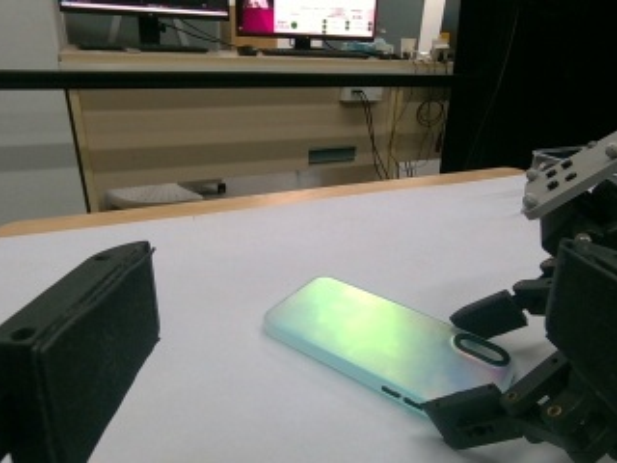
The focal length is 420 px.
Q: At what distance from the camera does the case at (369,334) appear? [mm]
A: approximately 263 mm
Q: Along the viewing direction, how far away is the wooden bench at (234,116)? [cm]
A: approximately 147.3 cm
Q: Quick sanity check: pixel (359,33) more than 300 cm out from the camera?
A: nope
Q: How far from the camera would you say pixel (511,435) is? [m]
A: approximately 0.182 m
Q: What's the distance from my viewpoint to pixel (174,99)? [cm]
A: approximately 136.8 cm
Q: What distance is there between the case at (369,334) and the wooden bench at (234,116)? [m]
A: approximately 1.332 m
